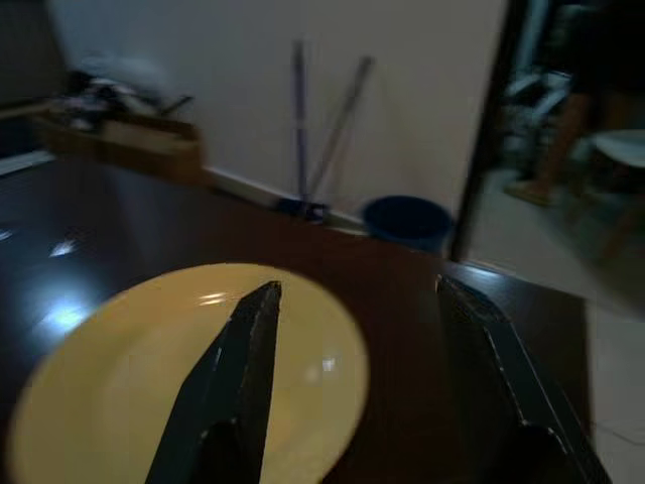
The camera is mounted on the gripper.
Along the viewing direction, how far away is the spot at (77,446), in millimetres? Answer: Looks like 238 millimetres.
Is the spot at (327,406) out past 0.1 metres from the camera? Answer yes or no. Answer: yes
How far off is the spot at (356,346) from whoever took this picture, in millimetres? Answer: Close to 287 millimetres.
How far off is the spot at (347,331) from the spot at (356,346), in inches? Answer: Just about 0.6 inches.
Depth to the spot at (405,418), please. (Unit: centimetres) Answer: 26.2 centimetres, roughly.
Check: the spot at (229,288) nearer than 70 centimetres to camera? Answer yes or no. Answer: yes
